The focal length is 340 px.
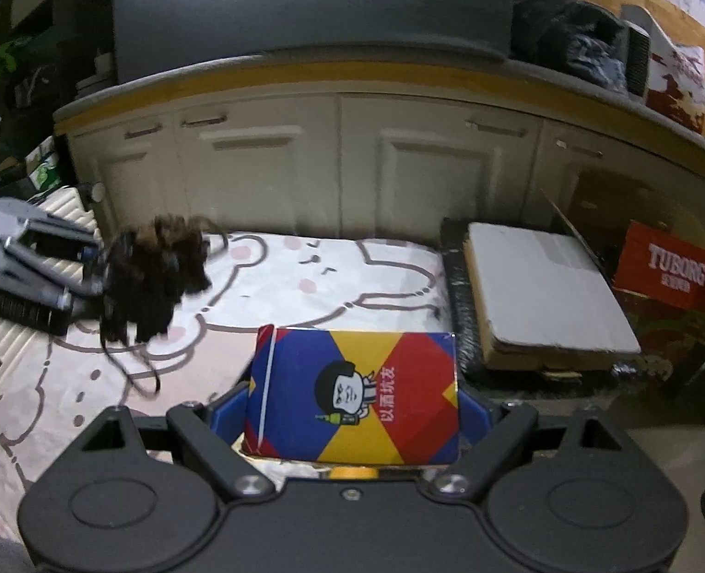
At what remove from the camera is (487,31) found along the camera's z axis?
0.378 metres

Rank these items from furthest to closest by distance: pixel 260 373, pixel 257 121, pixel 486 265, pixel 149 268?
pixel 257 121 > pixel 486 265 > pixel 149 268 > pixel 260 373

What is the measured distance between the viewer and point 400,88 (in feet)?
1.593

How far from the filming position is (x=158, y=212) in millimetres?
720

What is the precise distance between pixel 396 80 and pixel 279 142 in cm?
24.2

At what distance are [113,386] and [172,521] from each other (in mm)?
469

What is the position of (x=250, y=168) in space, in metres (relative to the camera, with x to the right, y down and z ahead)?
(-0.200, -0.235, 0.627)

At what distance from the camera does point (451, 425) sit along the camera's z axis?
114 mm

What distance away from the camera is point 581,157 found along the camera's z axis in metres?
0.492

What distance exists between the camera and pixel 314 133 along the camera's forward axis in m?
0.569

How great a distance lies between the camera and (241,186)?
655 millimetres

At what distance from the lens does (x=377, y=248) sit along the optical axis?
64.0 cm

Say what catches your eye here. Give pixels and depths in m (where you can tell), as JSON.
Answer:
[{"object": "red TUBORG carton", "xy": [670, 268]}, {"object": "dark pouch", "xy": [154, 277], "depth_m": 0.161}, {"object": "mat", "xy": [325, 277], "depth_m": 0.578}, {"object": "white ribbed case", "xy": [6, 337]}]

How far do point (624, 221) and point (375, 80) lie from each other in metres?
0.546

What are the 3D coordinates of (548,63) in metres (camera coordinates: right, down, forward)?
(0.365, -0.426, 0.463)

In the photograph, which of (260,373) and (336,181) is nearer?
(260,373)

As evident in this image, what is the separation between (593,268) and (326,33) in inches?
20.73
